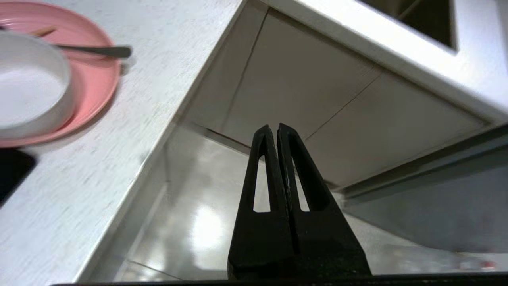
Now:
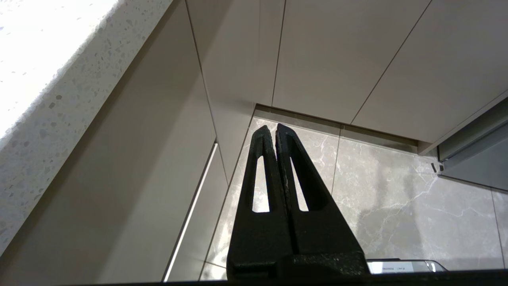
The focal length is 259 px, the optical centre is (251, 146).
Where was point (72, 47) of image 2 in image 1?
[102, 222]
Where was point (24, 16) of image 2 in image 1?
[75, 199]
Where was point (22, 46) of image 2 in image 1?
[76, 221]
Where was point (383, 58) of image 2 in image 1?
[310, 126]
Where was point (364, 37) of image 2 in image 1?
[297, 111]
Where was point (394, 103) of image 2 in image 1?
[316, 155]
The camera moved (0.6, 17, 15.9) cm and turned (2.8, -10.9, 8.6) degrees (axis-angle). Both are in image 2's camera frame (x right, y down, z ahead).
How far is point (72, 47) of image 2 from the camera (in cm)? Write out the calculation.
Same point in image 1: (102, 222)
Lens distortion: small
Corrected for the turn = (102, 222) rotated by (-2.8, 10.9, -8.6) degrees = (172, 246)
Disparity in y = 246 - 47 = 199 px
Pixels from centre = 246 - 146 = 100 px
Depth = (focal length * move down - pixels from centre * move ahead) / disparity = (259 * 17 - 100 * 15.9) / 199 = (4403 - 1590) / 199 = 2813 / 199 = 14.1 cm
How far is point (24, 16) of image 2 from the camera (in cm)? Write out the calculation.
Same point in image 1: (75, 199)
Lens distortion: small
Corrected for the turn = (75, 199) rotated by (-2.8, 10.9, -8.6) degrees = (147, 227)
Disparity in y = 227 - 16 = 211 px
Pixels from centre = 227 - 146 = 81 px
Depth = (focal length * move down - pixels from centre * move ahead) / disparity = (259 * 17 - 81 * 15.9) / 211 = (4403 - 1287.9) / 211 = 3115.1 / 211 = 14.8 cm
